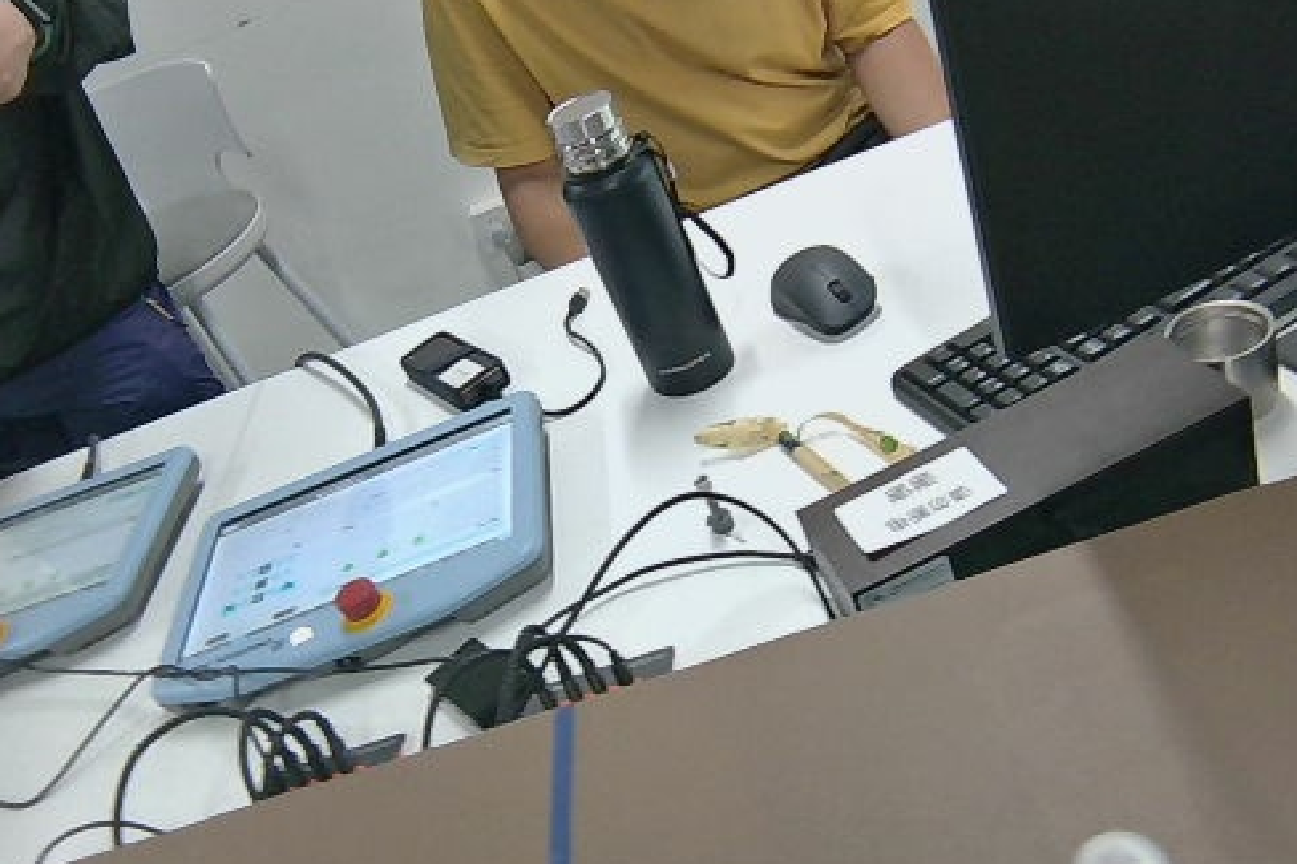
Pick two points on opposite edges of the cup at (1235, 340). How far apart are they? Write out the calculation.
Physical size: about 6.0 cm
Opposite edges: (1197, 306), (1278, 379)
Size in pixels = sqrt((1278 - 1197)^2 + (379 - 306)^2) = 109 px
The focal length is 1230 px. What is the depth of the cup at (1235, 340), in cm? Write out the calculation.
Distance from the camera = focal length * physical size / size in pixels = 1230 * 6.0 / 109 = 67.7 cm
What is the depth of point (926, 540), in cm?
62.3
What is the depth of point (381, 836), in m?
0.554
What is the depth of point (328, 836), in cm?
56.6
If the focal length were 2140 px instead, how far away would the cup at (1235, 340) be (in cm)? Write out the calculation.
Distance from the camera = focal length * physical size / size in pixels = 2140 * 6.0 / 109 = 117.8 cm
